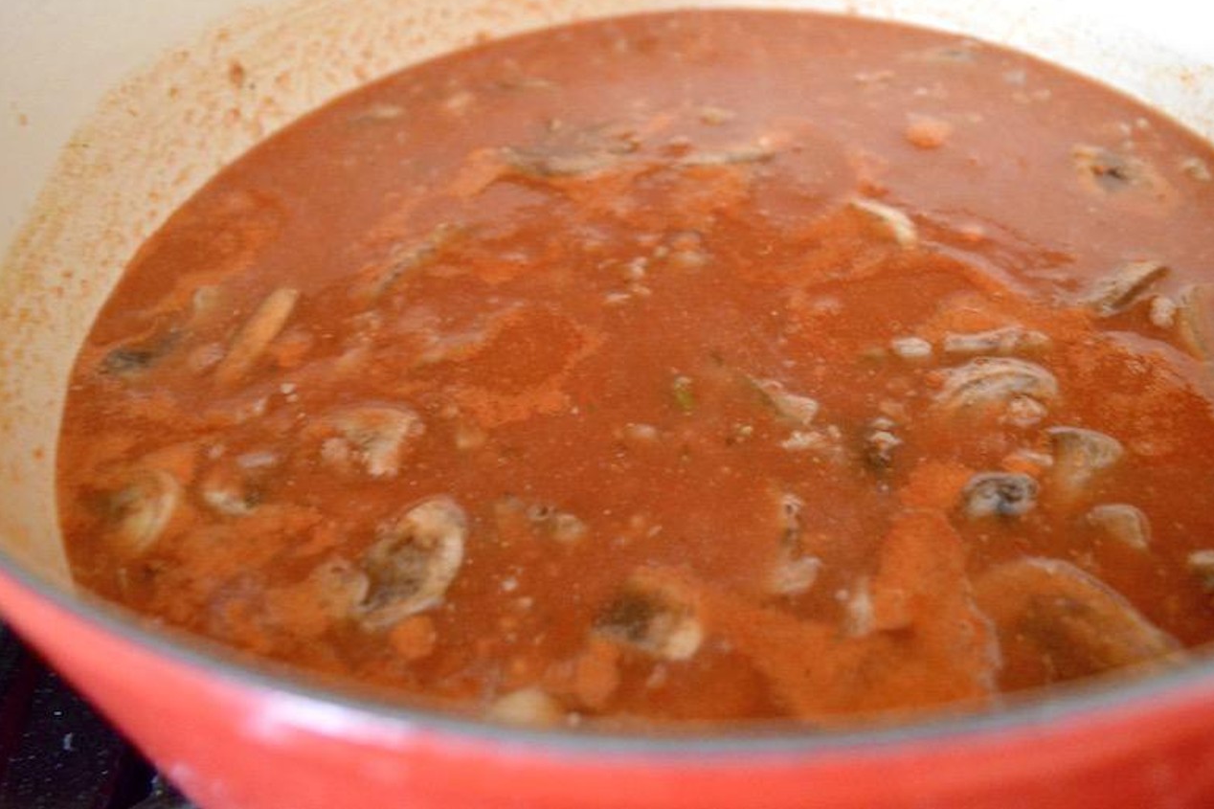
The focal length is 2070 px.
What's your best estimate of how long the sliced mushroom near x=1066, y=620 is? Use inches. 1.5 inches
Need depth of the sliced mushroom near x=1066, y=620 from the camera. Use inches. 14.5 inches
